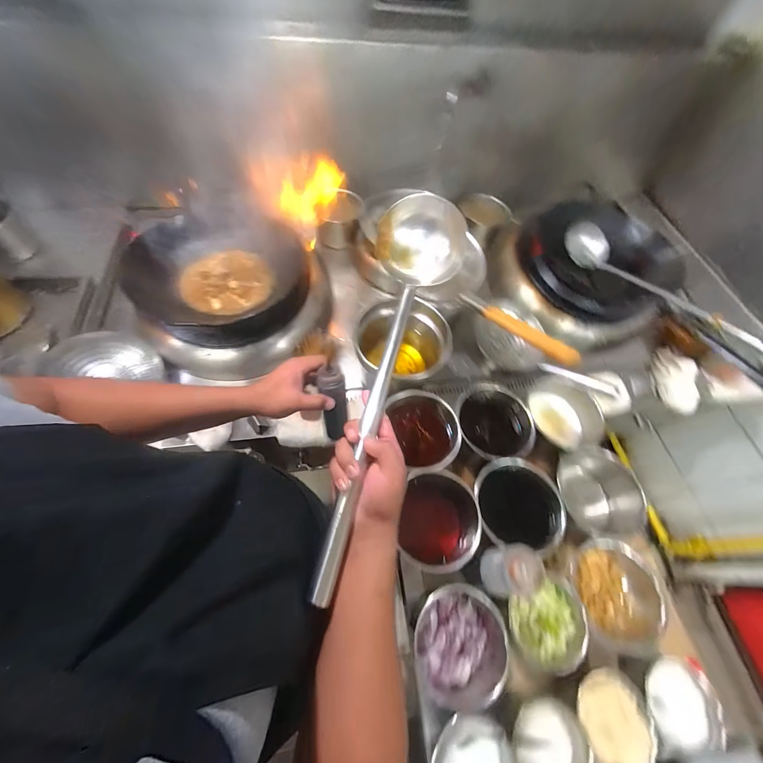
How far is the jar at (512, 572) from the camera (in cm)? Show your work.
Endpoints: (479, 571), (545, 571)
Actual size ≈ 10.6 cm
Size in pixels = 545 − 479 = 66 px
Focal length ≈ 330 px
Distance = focal length × actual size / size in pixels = 330 × 10.6 / 66 = 53.0 cm
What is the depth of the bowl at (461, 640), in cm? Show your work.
Endpoints: (461, 583), (461, 712)
Actual size ≈ 22.6 cm
Size in pixels = 712 − 583 = 129 px
Distance = focal length × actual size / size in pixels = 330 × 22.6 / 129 = 57.8 cm
